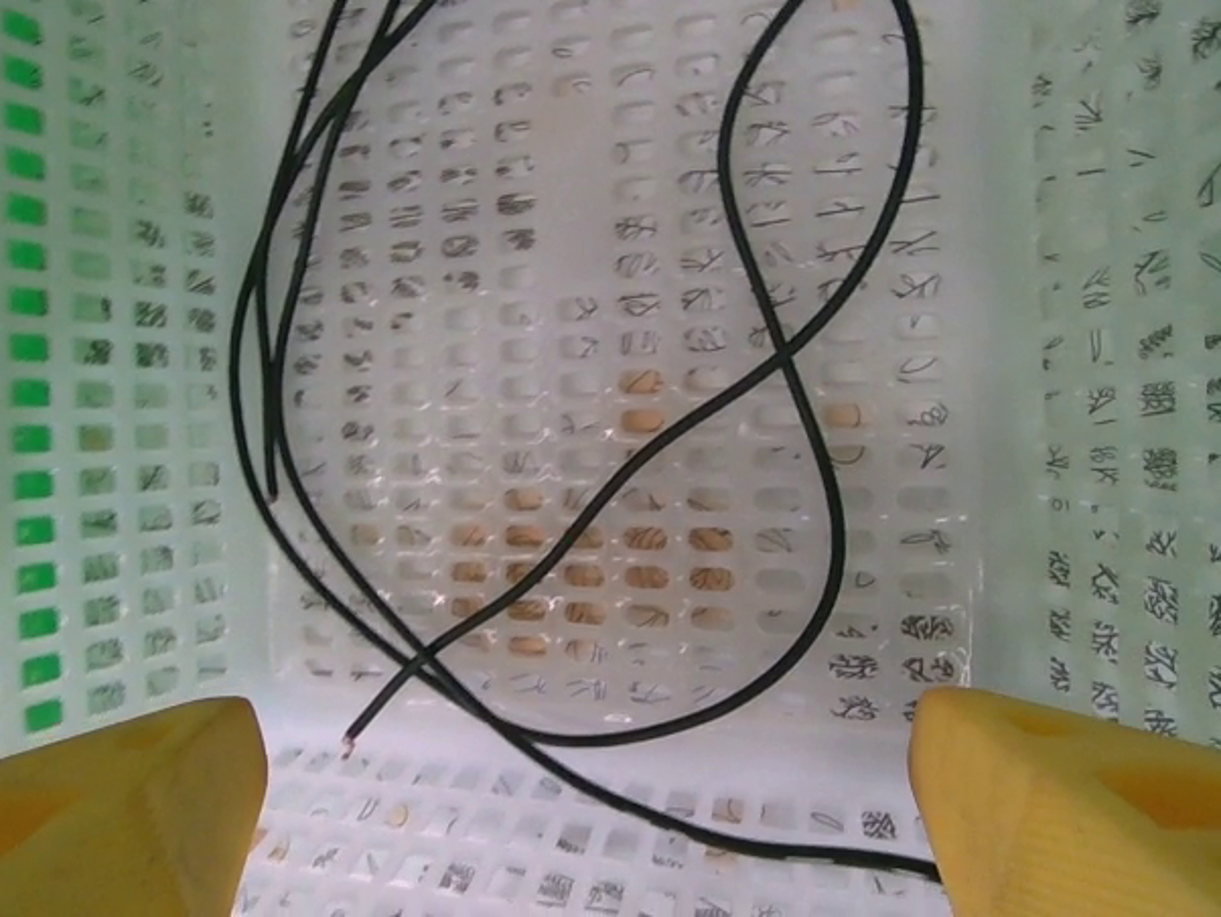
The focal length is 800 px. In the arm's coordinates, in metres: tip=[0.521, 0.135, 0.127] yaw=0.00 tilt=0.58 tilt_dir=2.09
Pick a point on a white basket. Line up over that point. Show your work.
White basket: pixel (524, 268)
Spot straight below the gripper: (712, 599)
Offset right in the picture ≈ -0.044 m
Offset up in the picture ≈ 0.083 m
Picture right, in the arm's axes = (cos(yaw), sin(yaw)) = (cos(0.00), sin(0.00)) = (1.000, 0.000)
Picture up, in the arm's axes = (-sin(yaw), cos(yaw)) = (0.000, 1.000)
Move = offset right × picture right + offset up × picture up = -0.044 × (1.000, 0.000) + 0.083 × (0.000, 1.000) = (-0.044, 0.083) m
Target = tip + move = (0.521, 0.135) + (-0.044, 0.083) = (0.477, 0.218) m
Distance to move = √((-0.044)² + 0.083²) = 0.094 m
Lined up already (within 0.02 m)? 0.094 ≥ 0.02, so no
